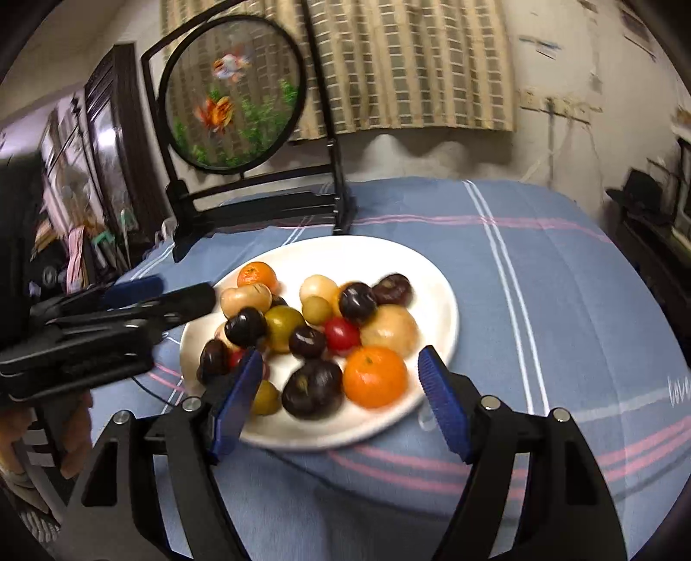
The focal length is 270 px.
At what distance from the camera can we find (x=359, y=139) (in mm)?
930

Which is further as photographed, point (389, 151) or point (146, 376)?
point (389, 151)

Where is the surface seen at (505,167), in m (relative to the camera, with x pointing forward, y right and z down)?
(0.815, 0.627, -0.440)

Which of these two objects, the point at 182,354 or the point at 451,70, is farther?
the point at 451,70

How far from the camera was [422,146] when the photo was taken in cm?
88.2

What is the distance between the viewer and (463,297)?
0.789 ft

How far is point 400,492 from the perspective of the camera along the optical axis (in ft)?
0.404

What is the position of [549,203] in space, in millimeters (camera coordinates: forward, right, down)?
(351, 369, -140)

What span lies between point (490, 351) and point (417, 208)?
0.939 feet

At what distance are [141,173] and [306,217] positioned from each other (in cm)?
137.4

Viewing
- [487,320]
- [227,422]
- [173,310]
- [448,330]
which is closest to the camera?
[227,422]

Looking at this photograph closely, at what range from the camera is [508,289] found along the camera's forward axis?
231 mm

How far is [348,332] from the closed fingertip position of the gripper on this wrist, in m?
0.077

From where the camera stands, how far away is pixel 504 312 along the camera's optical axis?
21.2 centimetres

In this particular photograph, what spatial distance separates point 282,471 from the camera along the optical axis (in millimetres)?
146

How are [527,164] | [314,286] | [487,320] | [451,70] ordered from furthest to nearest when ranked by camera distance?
[527,164]
[451,70]
[314,286]
[487,320]

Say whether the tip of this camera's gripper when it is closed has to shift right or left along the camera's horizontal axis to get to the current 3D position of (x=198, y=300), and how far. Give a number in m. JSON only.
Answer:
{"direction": "left", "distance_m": 0.081}

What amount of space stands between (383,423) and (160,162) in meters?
1.749

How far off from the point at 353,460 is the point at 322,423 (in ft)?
0.113

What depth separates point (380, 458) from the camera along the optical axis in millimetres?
146

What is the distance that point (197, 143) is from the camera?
38.7 cm

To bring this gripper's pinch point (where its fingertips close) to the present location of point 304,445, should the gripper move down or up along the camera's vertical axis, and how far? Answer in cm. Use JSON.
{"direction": "down", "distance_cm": 5.9}

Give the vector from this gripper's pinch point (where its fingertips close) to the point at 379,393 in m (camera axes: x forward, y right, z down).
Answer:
(0.026, 0.022, 0.034)

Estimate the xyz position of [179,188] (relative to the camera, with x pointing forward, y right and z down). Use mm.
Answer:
(454, -339, -195)

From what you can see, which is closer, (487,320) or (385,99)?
(487,320)

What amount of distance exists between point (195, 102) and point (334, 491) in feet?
1.825

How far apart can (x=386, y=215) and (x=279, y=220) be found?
0.692ft
